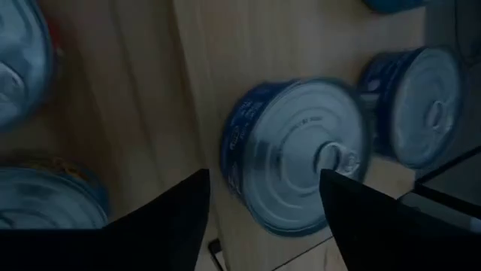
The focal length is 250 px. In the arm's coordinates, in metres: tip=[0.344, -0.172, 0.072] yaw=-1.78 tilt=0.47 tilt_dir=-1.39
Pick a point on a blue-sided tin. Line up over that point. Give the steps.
Blue-sided tin: at (296, 153)
Spot straight below the gripper: (258, 174)
Offset right in the picture ≈ 0.021 m
Offset up in the picture ≈ 0.007 m
Picture right, in the arm's axes = (cos(yaw), sin(yaw)) = (cos(-1.78), sin(-1.78)) = (-0.208, -0.978)
Picture up, in the arm's axes = (-sin(yaw), cos(yaw)) = (0.978, -0.208)
Move = offset right · picture right + offset up · picture up = 0.021 · (-0.208, -0.978) + 0.007 · (0.978, -0.208) = (0.002, -0.022) m
New position = tip + move = (0.344, -0.172) + (0.002, -0.022) = (0.346, -0.194) m
Length of the move = √(0.002² + (-0.022)²) = 0.022 m
Lined up already (within 0.02 m)? 0.022 ≥ 0.02, so no
